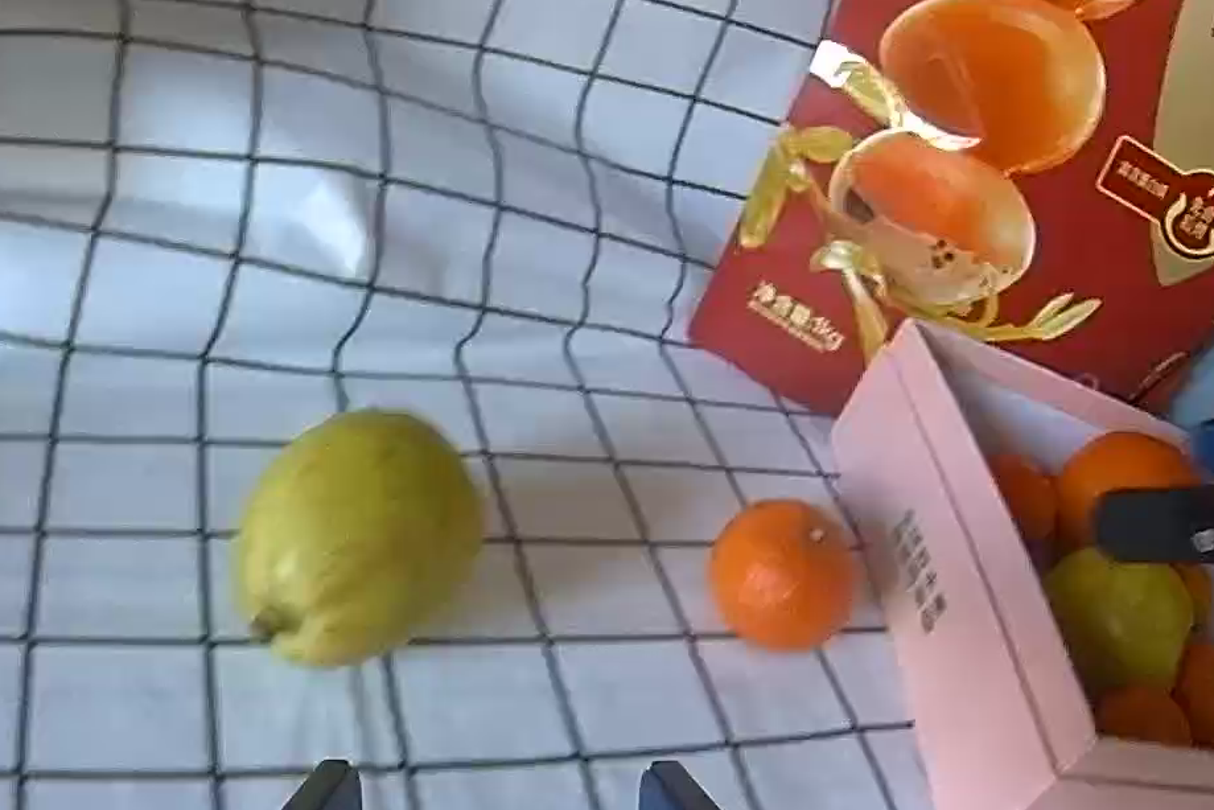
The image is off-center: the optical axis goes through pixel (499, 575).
Measured from the camera, what are the coordinates of the green pear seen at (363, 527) along x right, y down, z forward? Please use millimeters.
(-29, -4, 220)

